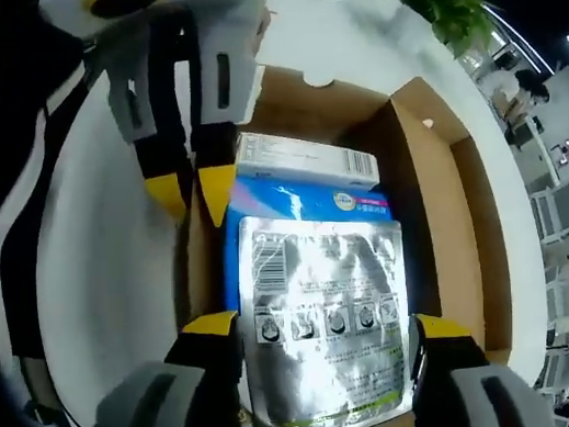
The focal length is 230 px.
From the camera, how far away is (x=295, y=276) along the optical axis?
14.5 cm

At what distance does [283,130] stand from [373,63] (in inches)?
13.20

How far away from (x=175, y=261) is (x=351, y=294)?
0.15 meters

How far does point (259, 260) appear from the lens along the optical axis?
5.63 inches

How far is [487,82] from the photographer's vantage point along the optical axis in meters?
1.27

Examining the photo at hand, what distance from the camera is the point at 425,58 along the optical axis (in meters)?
0.52

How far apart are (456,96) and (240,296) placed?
2.504ft

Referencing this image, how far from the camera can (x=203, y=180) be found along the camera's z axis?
0.12 metres

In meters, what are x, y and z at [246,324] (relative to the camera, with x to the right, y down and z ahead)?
(-0.025, 0.066, 0.127)

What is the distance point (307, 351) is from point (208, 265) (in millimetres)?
83

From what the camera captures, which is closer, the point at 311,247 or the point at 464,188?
the point at 311,247

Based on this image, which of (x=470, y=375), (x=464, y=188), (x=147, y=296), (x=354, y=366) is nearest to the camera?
(x=470, y=375)

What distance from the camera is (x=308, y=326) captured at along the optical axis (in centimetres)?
13.4

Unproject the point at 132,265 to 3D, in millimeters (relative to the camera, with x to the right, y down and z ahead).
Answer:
(-141, 46, 174)

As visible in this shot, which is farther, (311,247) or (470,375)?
(311,247)

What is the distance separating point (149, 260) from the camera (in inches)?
7.09

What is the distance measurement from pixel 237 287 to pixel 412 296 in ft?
0.43

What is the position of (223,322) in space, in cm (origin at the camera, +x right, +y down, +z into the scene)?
(-3.1, 5.1, 9.9)

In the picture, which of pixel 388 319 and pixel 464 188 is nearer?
pixel 388 319

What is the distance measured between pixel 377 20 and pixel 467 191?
2.335ft

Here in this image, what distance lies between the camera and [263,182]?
165 millimetres

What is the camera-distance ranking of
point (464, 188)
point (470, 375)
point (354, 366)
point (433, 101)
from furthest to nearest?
point (464, 188) → point (433, 101) → point (354, 366) → point (470, 375)

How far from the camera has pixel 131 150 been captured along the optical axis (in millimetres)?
206
